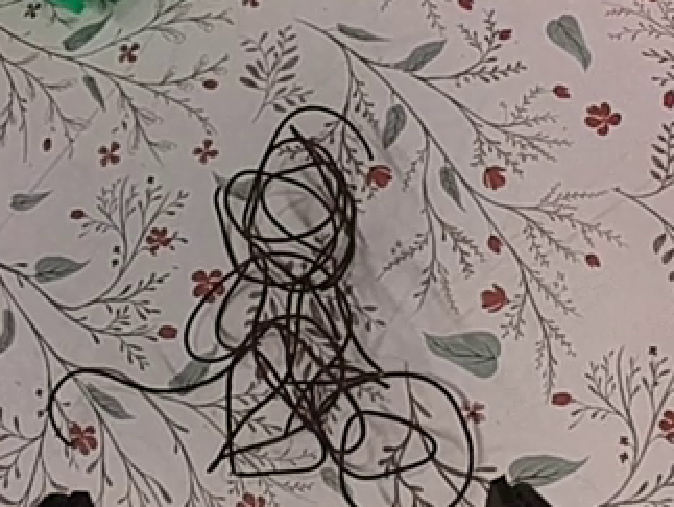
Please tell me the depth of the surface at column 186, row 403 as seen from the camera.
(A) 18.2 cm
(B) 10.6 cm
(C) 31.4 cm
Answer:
C
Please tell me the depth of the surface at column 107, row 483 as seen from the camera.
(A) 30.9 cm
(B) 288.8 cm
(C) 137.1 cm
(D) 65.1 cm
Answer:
A
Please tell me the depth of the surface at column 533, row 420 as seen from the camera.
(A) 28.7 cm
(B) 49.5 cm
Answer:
A
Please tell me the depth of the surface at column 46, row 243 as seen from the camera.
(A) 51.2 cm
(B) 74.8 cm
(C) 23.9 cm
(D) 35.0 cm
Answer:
D
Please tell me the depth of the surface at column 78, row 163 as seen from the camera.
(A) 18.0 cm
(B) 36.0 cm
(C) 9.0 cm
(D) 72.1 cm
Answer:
B
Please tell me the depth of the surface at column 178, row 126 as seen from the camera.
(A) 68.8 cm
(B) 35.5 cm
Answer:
B
